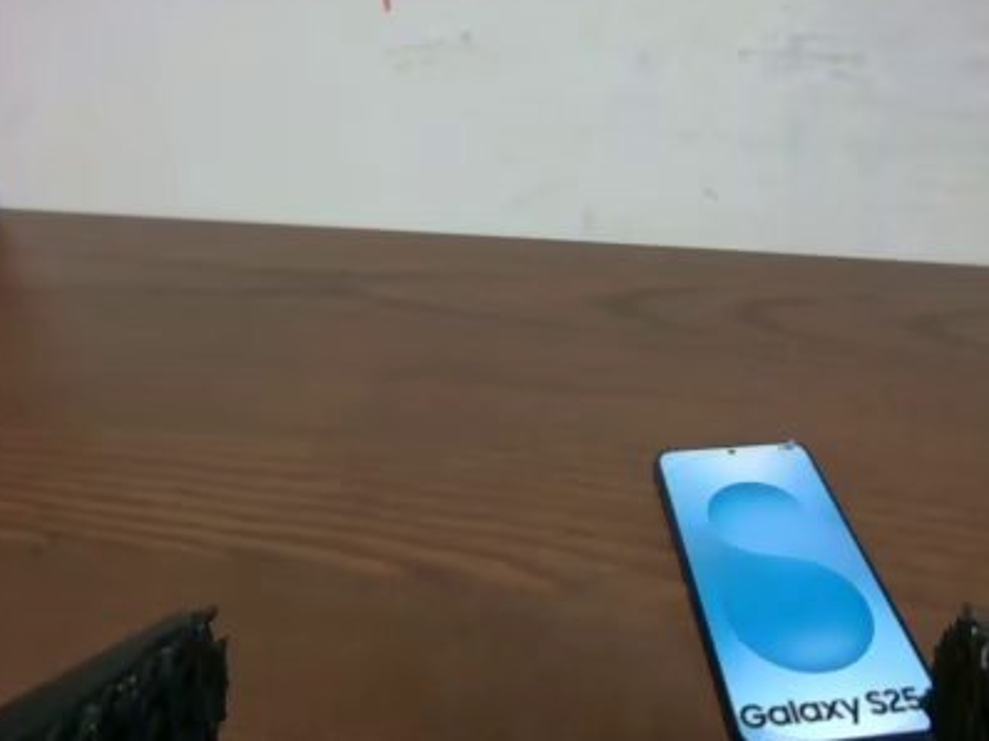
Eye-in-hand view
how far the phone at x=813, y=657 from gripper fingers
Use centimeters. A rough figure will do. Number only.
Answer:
22
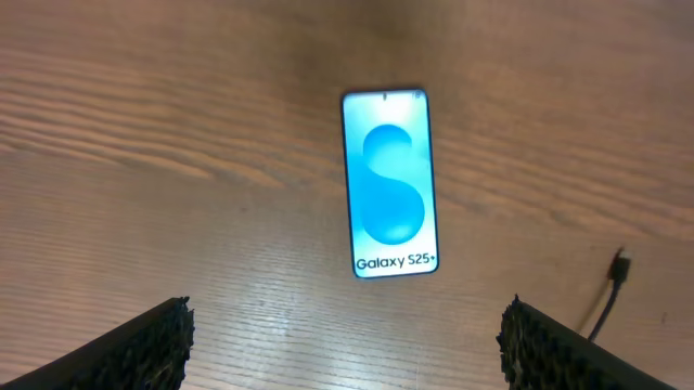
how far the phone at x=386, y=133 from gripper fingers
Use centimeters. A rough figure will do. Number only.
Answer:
23
